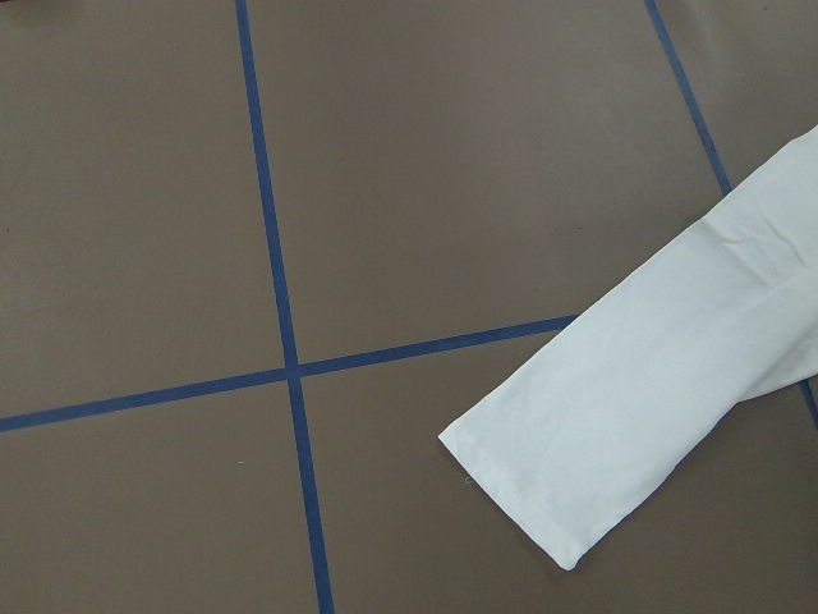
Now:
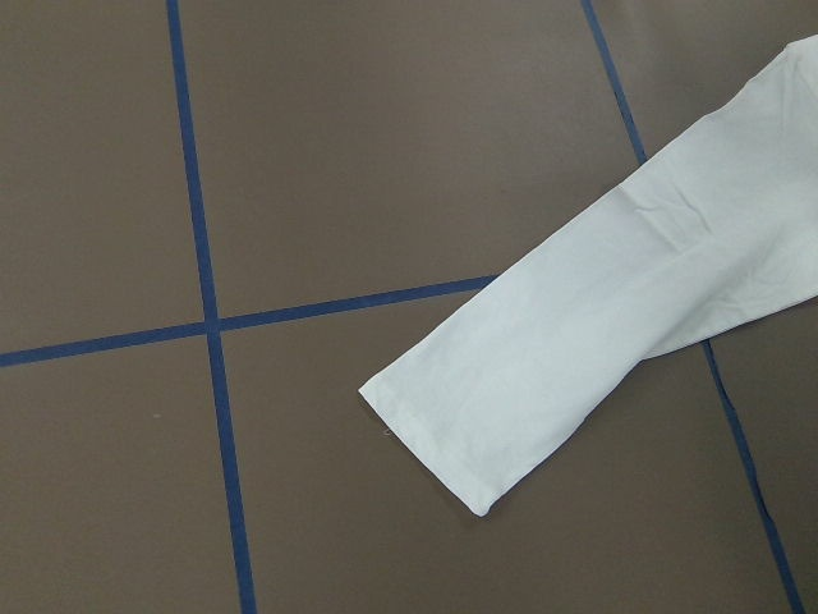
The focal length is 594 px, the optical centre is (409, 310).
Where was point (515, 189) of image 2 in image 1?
[593, 225]
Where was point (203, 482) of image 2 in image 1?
[287, 531]
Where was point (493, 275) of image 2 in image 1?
[573, 315]
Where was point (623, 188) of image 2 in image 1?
[706, 220]
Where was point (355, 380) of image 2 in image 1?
[435, 426]
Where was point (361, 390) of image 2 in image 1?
[440, 437]
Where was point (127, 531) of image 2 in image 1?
[214, 580]
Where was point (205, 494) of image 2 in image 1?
[289, 543]
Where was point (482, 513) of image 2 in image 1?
[569, 567]
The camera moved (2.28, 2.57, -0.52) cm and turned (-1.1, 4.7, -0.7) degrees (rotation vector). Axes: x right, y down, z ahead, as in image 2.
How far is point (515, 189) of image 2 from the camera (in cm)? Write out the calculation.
Same point in image 1: (593, 225)
Lens distortion: small
Without the rotation = (593, 225) rotated by (1.1, -4.7, 0.7) degrees = (542, 217)
Disparity in y = 217 - 189 = 28 px
Pixels from centre = 217 - 310 = -93 px
Depth = (focal length * move down - pixels from centre * move ahead) / disparity = (594 * 2.57 - (-93) * (-0.52)) / 28 = (1526.58 - 48.36) / 28 = 1478.22 / 28 = 52.8 cm
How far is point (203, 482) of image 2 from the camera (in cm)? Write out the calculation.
Same point in image 1: (287, 531)
Lens distortion: small
Without the rotation = (287, 531) rotated by (1.1, -4.7, 0.7) degrees = (234, 521)
Disparity in y = 521 - 482 = 39 px
Pixels from centre = 521 - 310 = 211 px
Depth = (focal length * move down - pixels from centre * move ahead) / disparity = (594 * 2.57 - 211 * (-0.52)) / 39 = (1526.58 - (-109.72)) / 39 = 1636.3 / 39 = 42.0 cm
